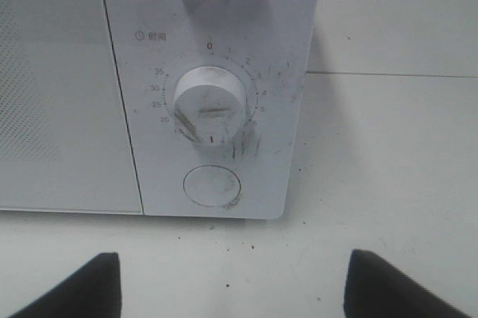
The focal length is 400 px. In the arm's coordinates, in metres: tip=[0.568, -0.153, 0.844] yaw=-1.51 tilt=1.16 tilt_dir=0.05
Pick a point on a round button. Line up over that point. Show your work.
Round button: pixel (212, 185)
Where the gripper would land: below the image
Gap right in the image ≈ -0.008 m
Gap up in the image ≈ 0.108 m
Image right, in the arm's axes = (cos(yaw), sin(yaw)) = (cos(-1.51), sin(-1.51)) = (0.061, -0.998)
Image up, in the arm's axes = (-sin(yaw), cos(yaw)) = (0.998, 0.061)
Move = gap right × image right + gap up × image up = -0.008 × (0.061, -0.998) + 0.108 × (0.998, 0.061) = (0.107, 0.015) m
Goal = tip + move = (0.568, -0.153) + (0.107, 0.015) = (0.675, -0.138) m
Length of the move = √(0.107² + 0.015²) = 0.108 m
Lined up before the move (within 0.02 m)? 0.108 ≥ 0.02, so no
